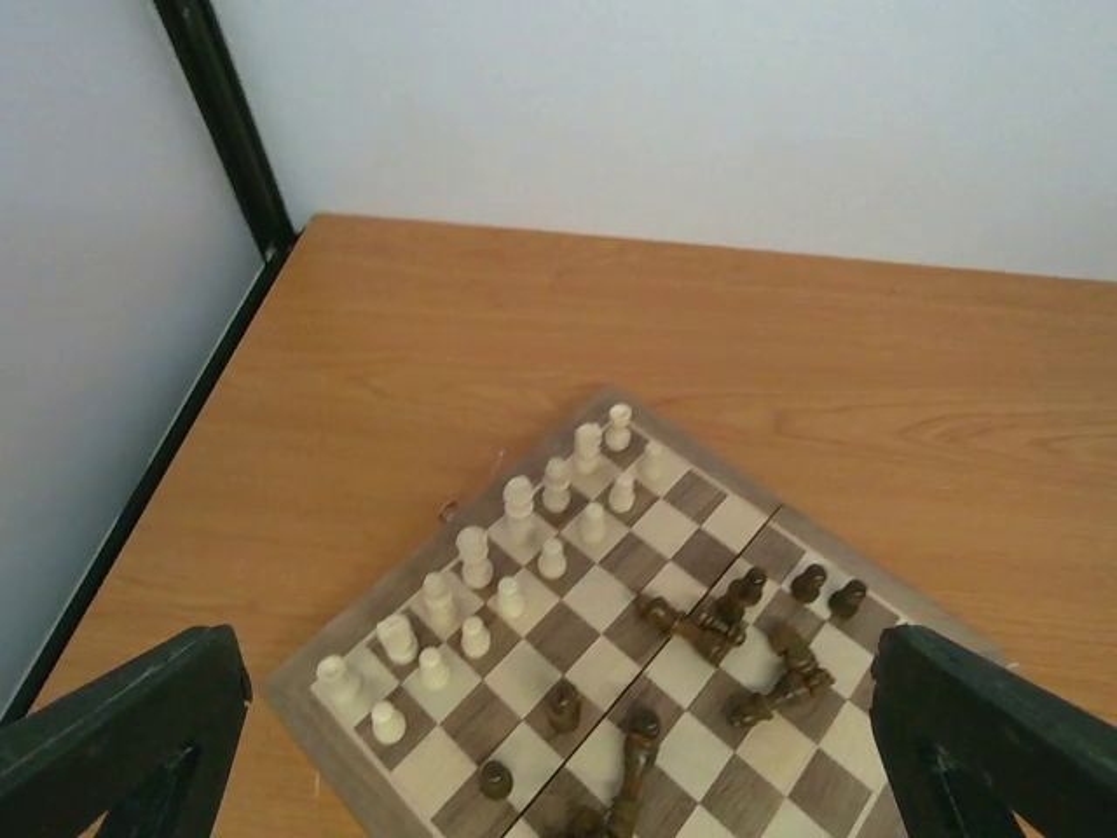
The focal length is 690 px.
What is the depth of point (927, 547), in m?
0.43
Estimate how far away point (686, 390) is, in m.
0.51
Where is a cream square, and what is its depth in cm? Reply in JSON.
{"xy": [431, 772], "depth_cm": 32.9}
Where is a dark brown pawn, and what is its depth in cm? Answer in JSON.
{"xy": [847, 597], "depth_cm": 36.9}
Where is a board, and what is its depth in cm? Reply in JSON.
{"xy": [805, 776], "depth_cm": 32.9}
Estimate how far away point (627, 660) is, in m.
0.36
